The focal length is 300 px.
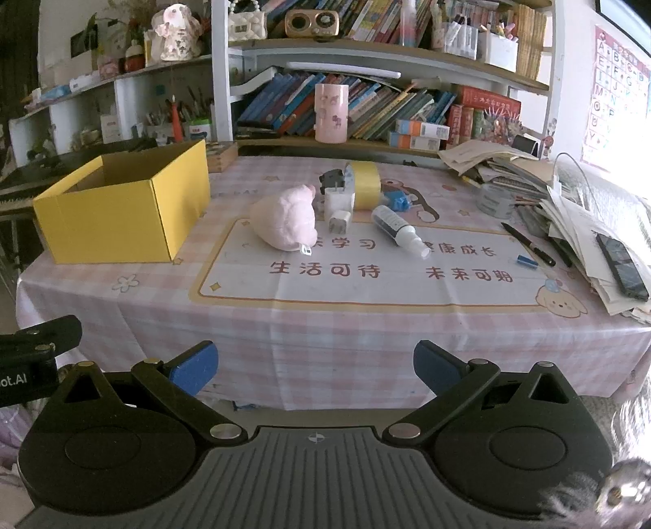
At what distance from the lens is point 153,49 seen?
555 mm

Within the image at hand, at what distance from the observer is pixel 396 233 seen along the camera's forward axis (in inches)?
15.80

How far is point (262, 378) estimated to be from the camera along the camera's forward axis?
1.148 feet

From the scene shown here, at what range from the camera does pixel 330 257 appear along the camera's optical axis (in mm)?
386

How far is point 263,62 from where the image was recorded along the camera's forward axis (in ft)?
2.718

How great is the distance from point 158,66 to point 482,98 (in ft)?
3.153

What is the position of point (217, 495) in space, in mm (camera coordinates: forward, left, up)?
(38, 16, -37)

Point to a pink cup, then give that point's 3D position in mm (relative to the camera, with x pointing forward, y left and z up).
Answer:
(331, 113), at (693, -45, 395)

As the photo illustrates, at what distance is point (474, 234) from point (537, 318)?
19.7 cm

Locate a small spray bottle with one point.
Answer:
[398, 229]

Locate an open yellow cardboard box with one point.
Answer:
[118,211]

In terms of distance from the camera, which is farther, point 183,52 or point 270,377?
point 183,52

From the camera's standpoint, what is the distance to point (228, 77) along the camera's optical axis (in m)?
0.695

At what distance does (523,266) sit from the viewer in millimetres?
384

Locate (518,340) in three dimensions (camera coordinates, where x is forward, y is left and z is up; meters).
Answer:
(0.287, -0.237, -0.082)

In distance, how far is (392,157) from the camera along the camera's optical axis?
799mm

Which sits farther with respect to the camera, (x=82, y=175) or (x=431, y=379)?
(x=82, y=175)

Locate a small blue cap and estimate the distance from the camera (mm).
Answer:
(527, 261), 381 mm

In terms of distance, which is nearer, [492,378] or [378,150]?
[492,378]

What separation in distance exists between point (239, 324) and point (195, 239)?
0.576 feet

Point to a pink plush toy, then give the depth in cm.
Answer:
(285, 221), 35.3 cm

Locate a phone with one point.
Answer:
(621,266)

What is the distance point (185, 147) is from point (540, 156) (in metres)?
0.907
